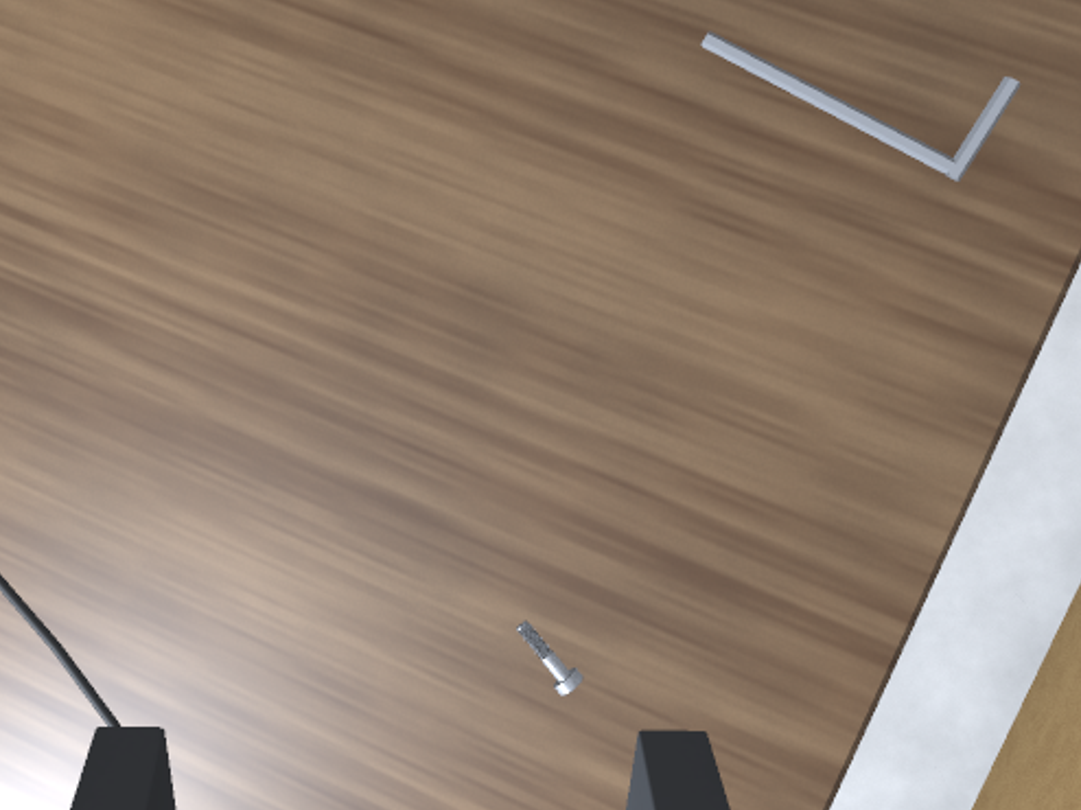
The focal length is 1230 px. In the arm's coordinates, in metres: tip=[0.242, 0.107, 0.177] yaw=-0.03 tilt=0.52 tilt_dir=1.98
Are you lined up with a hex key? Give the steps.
Hex key: pixel (869, 121)
Where the gripper would land: (597, 415)
Gap right in the picture ~ 0.063 m
Gap up in the picture ~ 0.074 m
Picture right, in the arm's axes = (cos(yaw), sin(yaw)) = (cos(-0.03), sin(-0.03)) = (1.000, -0.030)
Picture up, in the arm's axes = (-sin(yaw), cos(yaw)) = (0.030, 1.000)
Move = gap right * picture right + gap up * picture up = 0.063 * (1.000, -0.030) + 0.074 * (0.030, 1.000) = (0.065, 0.072) m
Target = tip + move = (0.242, 0.107) + (0.065, 0.072) = (0.307, 0.179) m
Length of the move = sqrt(0.065**2 + 0.072**2) = 0.097 m
Lined up (within 0.02 m)? 0.097 >= 0.02, so no
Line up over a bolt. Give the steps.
Bolt: pixel (550, 660)
Where the gripper would land: (597, 415)
Gap right in the picture ~ -0.010 m
Gap up in the picture ~ -0.064 m
Picture right, in the arm's axes = (cos(yaw), sin(yaw)) = (cos(-0.03), sin(-0.03)) = (1.000, -0.030)
Picture up, in the arm's axes = (-sin(yaw), cos(yaw)) = (0.030, 1.000)
Move = gap right * picture right + gap up * picture up = -0.010 * (1.000, -0.030) + (-0.064) * (0.030, 1.000) = (-0.012, -0.064) m
Target = tip + move = (0.242, 0.107) + (-0.012, -0.064) = (0.230, 0.043) m
Length of the move = sqrt((-0.012)**2 + (-0.064)**2) = 0.065 m
Already lined up (within 0.02 m)? 0.065 >= 0.02, so no
